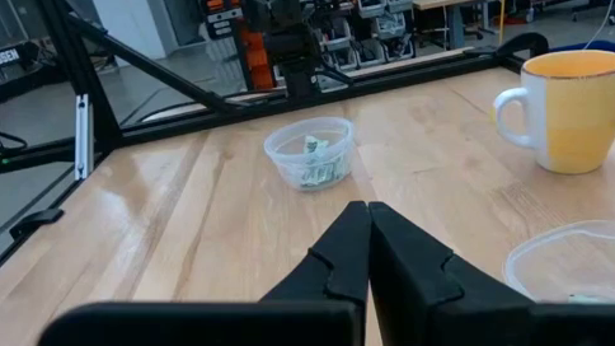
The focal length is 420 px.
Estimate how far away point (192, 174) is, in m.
0.574
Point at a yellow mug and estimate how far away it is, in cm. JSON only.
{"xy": [572, 94], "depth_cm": 35.5}
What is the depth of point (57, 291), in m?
0.390
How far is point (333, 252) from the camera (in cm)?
7.6
